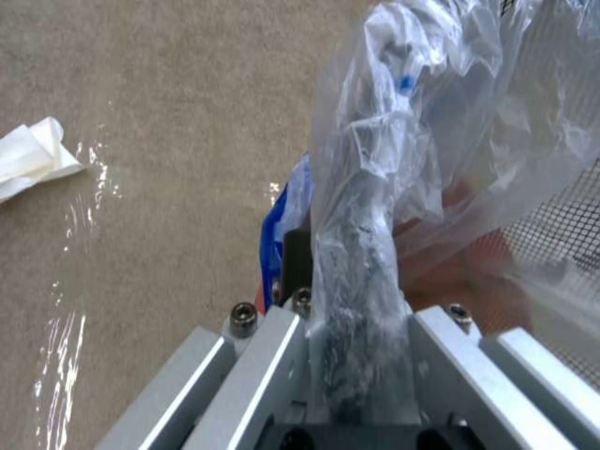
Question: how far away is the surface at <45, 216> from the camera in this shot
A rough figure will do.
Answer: approximately 16 inches

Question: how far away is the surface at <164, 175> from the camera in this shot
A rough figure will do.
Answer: approximately 19 inches

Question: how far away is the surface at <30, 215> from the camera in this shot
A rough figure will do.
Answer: approximately 16 inches

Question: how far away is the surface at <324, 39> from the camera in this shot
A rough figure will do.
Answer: approximately 28 inches

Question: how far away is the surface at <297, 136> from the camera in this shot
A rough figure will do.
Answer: approximately 24 inches

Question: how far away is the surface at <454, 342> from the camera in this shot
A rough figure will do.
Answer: approximately 3 inches

